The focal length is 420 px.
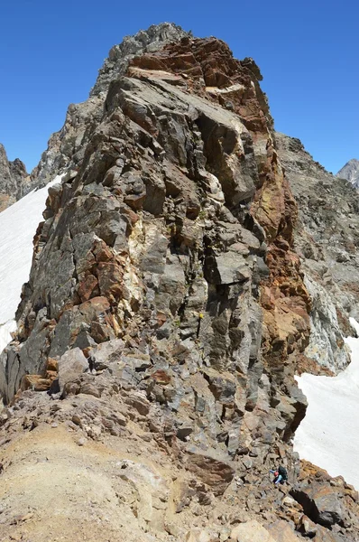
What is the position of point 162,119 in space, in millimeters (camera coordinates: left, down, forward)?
(483, -4374, 12125)

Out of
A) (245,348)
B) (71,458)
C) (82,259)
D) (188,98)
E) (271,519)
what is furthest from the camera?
(188,98)

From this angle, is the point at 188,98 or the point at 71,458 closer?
the point at 71,458

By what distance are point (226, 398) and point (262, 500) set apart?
2299 millimetres

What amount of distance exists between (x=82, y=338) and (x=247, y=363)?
5.13 m

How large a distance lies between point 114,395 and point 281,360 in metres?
9.25

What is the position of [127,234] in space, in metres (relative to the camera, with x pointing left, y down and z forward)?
(1.25, -0.88, 10.08)

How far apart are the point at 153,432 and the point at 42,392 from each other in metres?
2.18

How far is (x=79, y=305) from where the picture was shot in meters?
9.20

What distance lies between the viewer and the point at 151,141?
1170cm

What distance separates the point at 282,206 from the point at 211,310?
7354mm

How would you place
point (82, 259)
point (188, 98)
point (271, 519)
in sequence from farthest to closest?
1. point (188, 98)
2. point (82, 259)
3. point (271, 519)

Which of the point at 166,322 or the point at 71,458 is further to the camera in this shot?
the point at 166,322

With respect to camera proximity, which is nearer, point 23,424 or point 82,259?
point 23,424

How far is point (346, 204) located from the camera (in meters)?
64.5

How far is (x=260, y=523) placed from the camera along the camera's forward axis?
7.49m

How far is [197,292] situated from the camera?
1111cm

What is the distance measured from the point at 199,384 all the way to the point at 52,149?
56932 millimetres

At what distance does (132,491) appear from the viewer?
5586 mm

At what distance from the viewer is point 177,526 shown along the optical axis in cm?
591

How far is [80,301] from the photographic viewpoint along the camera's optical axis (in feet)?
30.9

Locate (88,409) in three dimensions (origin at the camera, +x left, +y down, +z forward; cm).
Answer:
(148, 226, 683)

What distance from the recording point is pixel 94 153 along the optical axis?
468 inches
